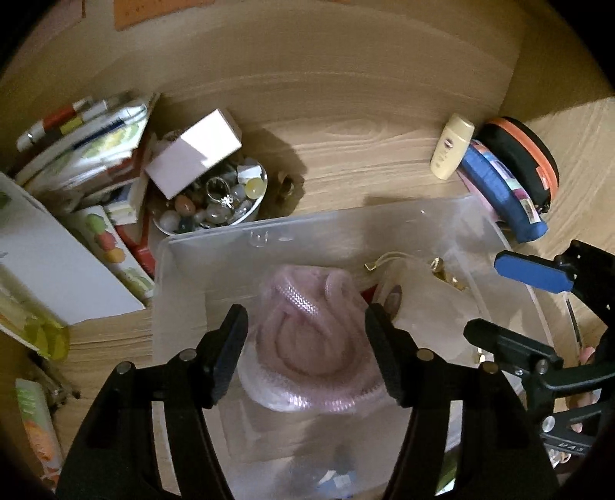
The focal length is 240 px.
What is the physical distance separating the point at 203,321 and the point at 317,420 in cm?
11.6

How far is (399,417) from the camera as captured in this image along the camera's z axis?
141 millimetres

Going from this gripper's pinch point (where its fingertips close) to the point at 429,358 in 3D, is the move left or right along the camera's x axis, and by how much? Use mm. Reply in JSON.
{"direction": "right", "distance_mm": 44}

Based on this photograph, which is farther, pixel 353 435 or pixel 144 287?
pixel 144 287

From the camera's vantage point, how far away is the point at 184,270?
0.497 feet

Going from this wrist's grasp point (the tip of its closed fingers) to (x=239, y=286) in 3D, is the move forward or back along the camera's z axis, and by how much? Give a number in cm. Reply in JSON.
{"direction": "forward", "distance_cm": 6.4}

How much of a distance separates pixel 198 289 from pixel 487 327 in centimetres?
19.6

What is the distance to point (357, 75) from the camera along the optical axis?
7.63 inches

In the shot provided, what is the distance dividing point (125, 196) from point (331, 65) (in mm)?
211

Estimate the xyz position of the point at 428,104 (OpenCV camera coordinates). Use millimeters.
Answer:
(159, -191, 241)

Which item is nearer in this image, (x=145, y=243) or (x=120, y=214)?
(x=120, y=214)

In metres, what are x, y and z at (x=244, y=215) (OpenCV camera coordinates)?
(-0.048, -0.025, 0.174)

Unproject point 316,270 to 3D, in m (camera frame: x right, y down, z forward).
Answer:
(0.006, 0.015, 0.164)

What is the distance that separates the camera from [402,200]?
0.28m

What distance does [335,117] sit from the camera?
0.23m

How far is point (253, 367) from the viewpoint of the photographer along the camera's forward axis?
0.397ft

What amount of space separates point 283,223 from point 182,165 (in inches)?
3.45

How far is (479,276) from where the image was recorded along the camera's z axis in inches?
7.02

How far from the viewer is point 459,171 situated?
316 mm

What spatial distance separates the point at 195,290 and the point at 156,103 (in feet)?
0.56

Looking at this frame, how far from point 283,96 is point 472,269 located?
0.809 ft

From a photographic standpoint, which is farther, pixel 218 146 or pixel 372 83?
pixel 372 83

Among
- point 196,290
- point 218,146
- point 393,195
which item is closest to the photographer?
point 218,146

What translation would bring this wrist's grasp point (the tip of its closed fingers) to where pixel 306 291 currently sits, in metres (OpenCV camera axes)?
(-0.001, -0.009, 0.015)

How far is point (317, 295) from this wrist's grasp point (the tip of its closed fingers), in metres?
0.02

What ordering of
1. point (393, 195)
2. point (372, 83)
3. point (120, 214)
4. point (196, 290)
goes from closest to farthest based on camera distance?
1. point (120, 214)
2. point (196, 290)
3. point (372, 83)
4. point (393, 195)

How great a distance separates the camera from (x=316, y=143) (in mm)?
254
